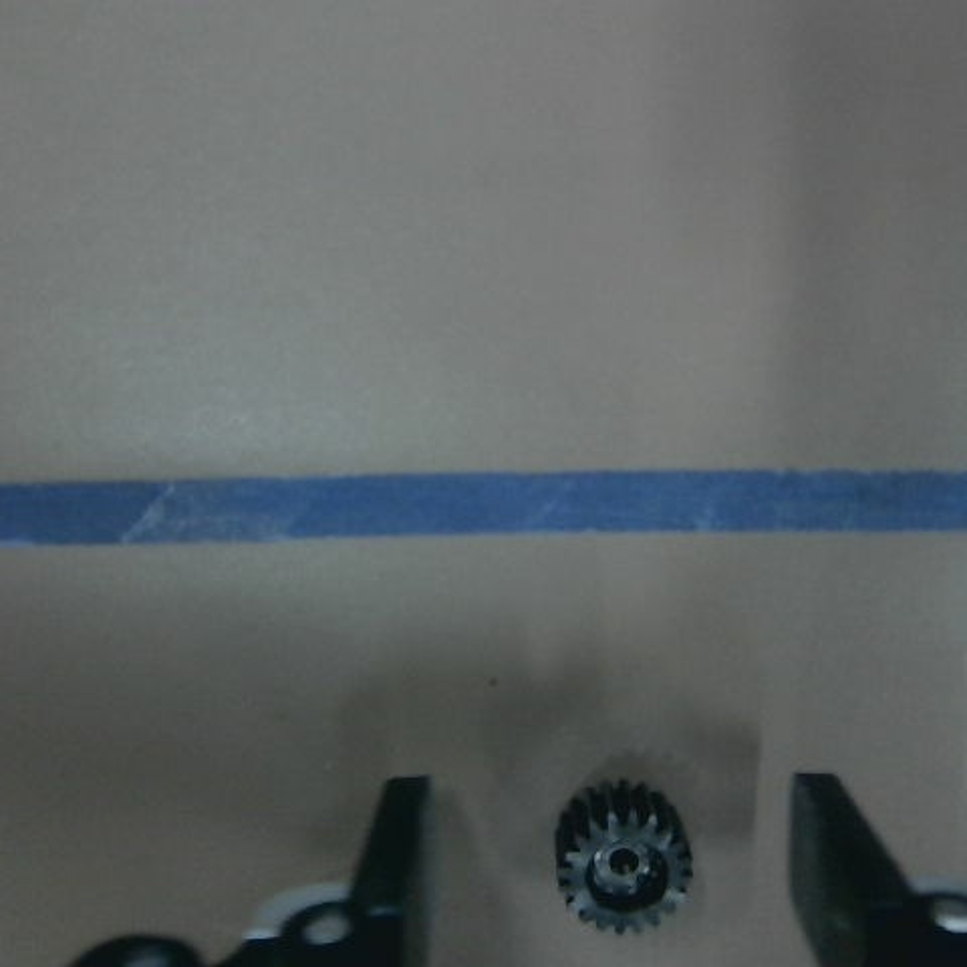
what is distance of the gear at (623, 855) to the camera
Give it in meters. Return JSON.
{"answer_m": 0.153}

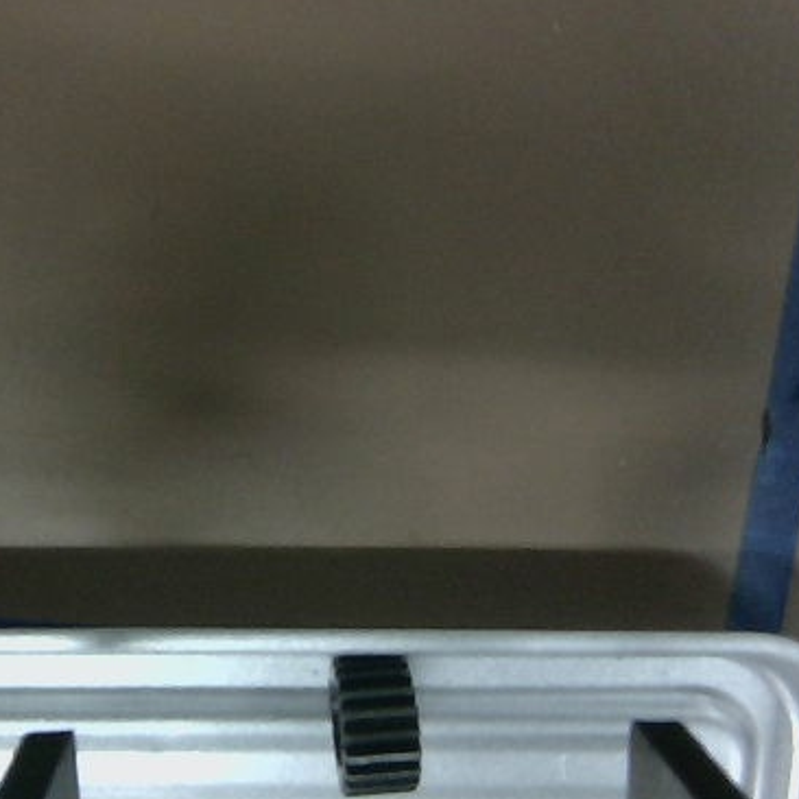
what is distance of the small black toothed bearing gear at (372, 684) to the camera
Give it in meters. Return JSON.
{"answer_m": 0.166}

